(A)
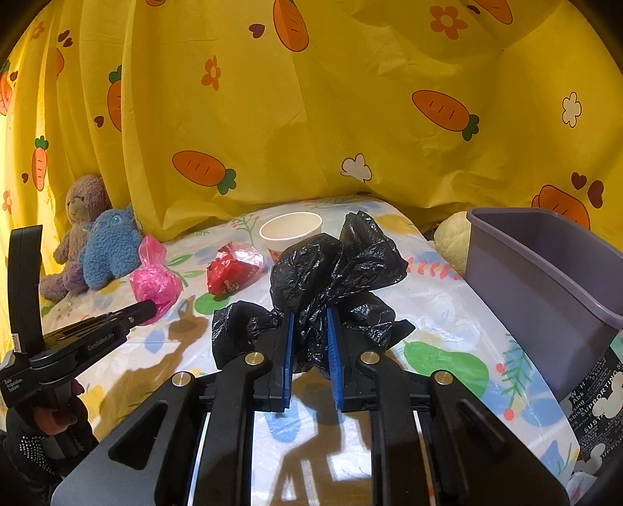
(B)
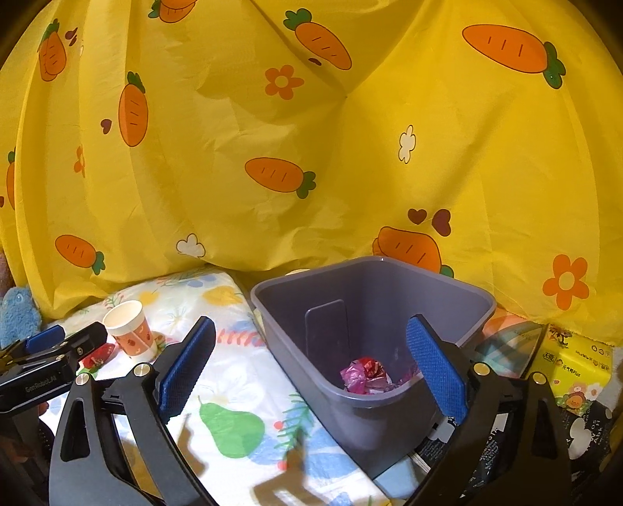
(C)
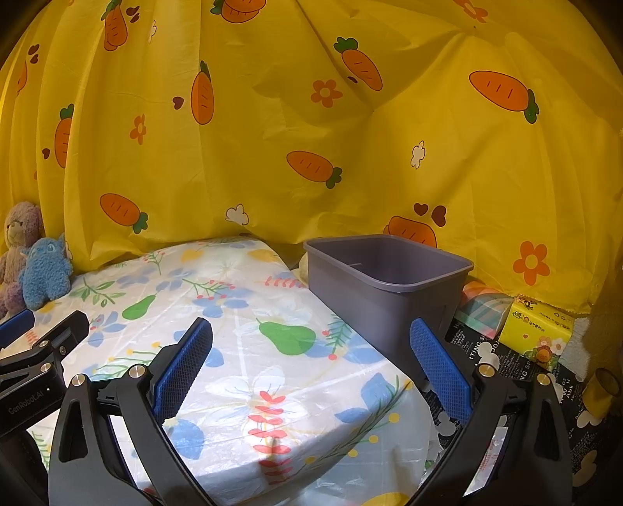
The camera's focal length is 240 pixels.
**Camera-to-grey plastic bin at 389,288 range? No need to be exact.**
25 centimeters

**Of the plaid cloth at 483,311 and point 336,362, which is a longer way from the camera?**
the plaid cloth at 483,311

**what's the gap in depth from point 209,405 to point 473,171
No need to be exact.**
19 centimeters

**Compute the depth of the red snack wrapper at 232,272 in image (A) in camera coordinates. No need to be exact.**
30 centimeters

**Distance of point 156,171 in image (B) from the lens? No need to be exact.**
37 centimeters

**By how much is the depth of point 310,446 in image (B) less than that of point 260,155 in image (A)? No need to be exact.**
27 centimeters

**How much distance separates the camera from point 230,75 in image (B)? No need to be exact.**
39 centimeters

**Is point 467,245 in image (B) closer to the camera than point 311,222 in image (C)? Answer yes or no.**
yes

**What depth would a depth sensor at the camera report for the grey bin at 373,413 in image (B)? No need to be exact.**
13 centimeters

